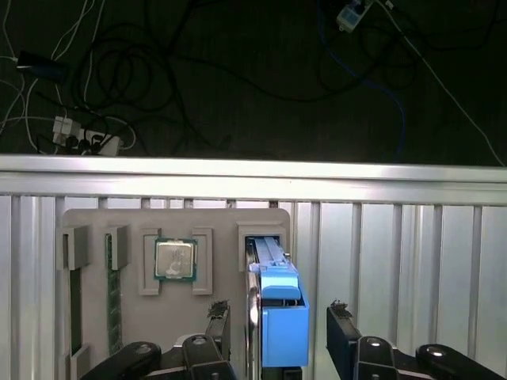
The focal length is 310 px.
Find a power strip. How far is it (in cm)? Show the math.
Pixel: (66, 127)
Edge pixels: (53, 128), (121, 145)
Size in the image = sqrt((121 - 53)^2 + (145 - 128)^2) = 70 px
Physical size: about 22.7 cm
Distance from the camera = focal length * physical size / size in the image = 310 * 22.7 / 70 = 100.5 cm
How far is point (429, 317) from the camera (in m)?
0.299
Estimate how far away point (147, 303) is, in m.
0.283
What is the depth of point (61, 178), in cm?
28.5
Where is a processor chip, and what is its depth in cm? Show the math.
Pixel: (175, 253)
Edge pixels: (155, 258), (195, 260)
Size in the image = sqrt((195 - 155)^2 + (260 - 258)^2) = 40 px
Physical size: about 3.4 cm
Distance from the camera = focal length * physical size / size in the image = 310 * 3.4 / 40 = 26.4 cm
